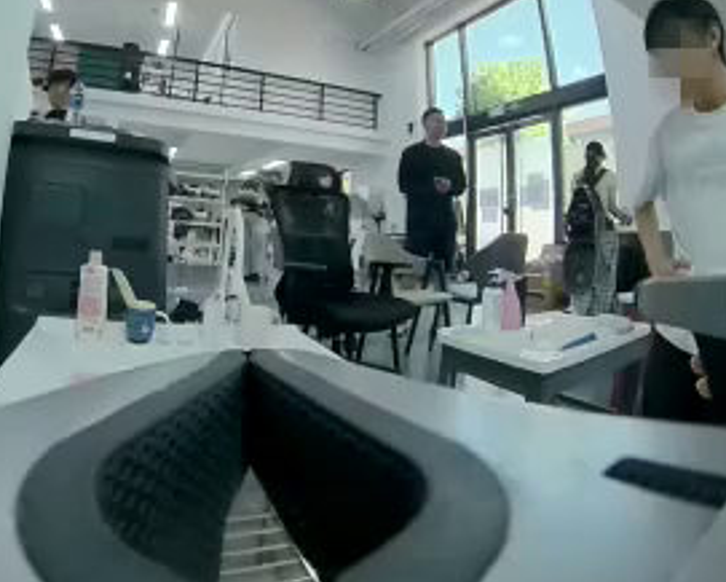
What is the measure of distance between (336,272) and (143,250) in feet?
3.999

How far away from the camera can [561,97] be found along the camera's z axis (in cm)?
505.3

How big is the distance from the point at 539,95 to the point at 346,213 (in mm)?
4545

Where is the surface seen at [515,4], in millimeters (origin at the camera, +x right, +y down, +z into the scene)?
(2603, -4070, 5225)

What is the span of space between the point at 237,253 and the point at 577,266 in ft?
10.489

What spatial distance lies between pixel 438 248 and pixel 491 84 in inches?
177.13

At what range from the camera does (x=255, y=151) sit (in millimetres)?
6708

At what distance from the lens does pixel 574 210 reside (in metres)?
3.430

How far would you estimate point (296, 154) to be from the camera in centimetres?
698.3

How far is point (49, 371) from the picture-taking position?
596 mm

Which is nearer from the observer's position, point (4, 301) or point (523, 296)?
point (4, 301)

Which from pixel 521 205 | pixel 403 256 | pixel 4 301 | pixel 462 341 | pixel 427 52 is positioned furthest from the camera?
pixel 427 52

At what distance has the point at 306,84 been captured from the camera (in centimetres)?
665.6

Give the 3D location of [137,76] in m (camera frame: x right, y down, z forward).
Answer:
(-3.523, -3.327, 5.115)

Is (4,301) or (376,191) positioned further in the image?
(376,191)

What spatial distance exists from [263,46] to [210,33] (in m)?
0.997

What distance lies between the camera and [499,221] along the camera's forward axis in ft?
20.171

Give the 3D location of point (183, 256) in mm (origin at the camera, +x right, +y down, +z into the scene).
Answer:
(-2668, -430, 5743)

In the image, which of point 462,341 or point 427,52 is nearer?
point 462,341

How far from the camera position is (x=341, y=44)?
674.8 centimetres

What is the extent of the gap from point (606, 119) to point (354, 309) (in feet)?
15.609

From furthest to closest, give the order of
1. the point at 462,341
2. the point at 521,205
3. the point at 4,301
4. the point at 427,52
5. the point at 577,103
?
the point at 427,52, the point at 521,205, the point at 577,103, the point at 462,341, the point at 4,301

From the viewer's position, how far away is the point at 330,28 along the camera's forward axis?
6.470 metres
